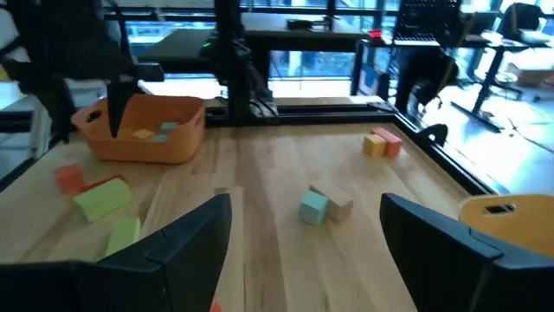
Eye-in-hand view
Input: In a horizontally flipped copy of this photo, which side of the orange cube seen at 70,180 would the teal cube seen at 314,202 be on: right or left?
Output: Left.
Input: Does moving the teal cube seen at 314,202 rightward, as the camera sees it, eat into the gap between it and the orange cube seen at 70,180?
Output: No.
